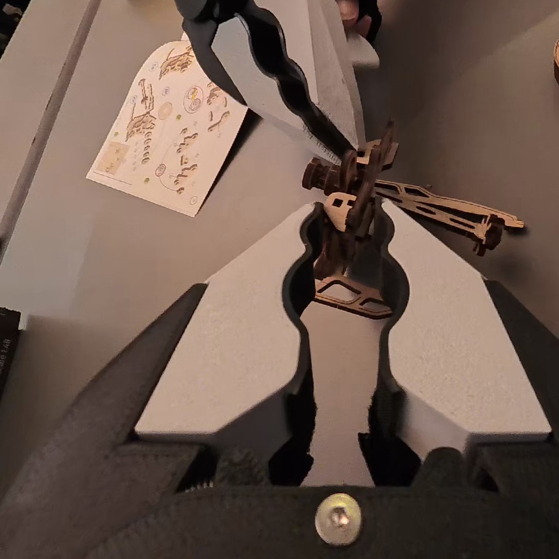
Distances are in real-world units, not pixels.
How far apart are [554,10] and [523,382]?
23.0 centimetres

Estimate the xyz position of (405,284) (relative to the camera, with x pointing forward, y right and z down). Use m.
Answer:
(0.091, 0.030, 0.001)

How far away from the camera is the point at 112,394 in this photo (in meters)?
0.079

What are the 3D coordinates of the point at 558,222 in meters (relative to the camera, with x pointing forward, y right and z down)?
(0.151, 0.120, -0.024)

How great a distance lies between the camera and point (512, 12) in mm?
197

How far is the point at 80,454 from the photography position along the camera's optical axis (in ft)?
0.233

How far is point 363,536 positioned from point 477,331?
44 mm

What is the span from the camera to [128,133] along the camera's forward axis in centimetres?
34.2

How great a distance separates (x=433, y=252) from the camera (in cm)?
9.9

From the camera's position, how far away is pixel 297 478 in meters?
0.178

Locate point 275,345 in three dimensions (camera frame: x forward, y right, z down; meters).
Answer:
(0.082, 0.000, 0.013)

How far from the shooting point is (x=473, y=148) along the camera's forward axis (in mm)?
184

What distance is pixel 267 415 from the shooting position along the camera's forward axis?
72 millimetres

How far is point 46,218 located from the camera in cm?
36.3
